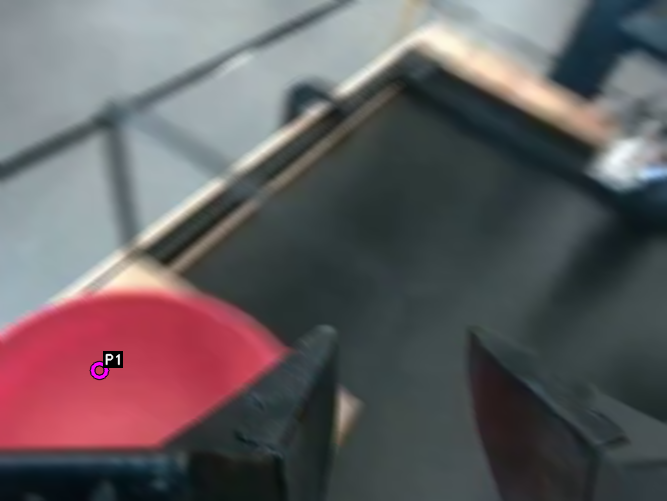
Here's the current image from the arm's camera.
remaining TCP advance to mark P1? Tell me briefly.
Roughly 134 millimetres.
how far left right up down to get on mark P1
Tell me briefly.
It needs 154 millimetres to the left and 92 millimetres down.
